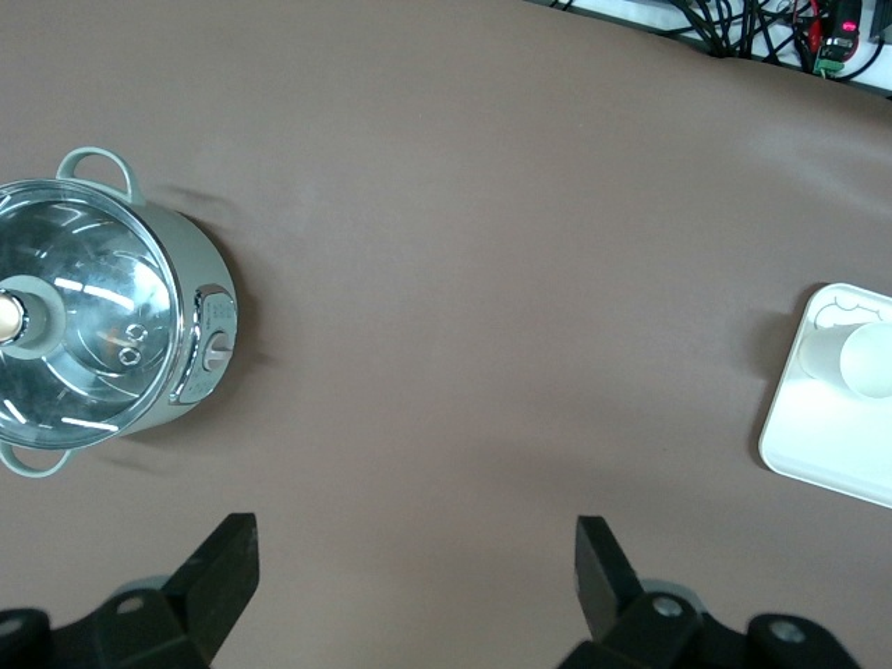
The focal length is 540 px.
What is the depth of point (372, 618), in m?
0.62
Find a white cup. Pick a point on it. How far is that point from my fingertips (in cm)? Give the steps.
Where the fingertips would meet: at (416, 544), depth ≈ 16.4 cm
White cup: at (850, 356), depth ≈ 51.6 cm
Forward = object depth - fingertip depth = 51.6 - 16.4 = 35.2 cm
Right of the fingertips ≈ 39.7 cm
Down from the fingertips ≈ -4.7 cm
Distance = sqrt(forward^2 + right^2 + down^2) = sqrt(35.2^2 + 39.7^2 + (-4.7)^2) = 53.3 cm
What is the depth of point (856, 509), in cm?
60.7
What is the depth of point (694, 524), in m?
0.61
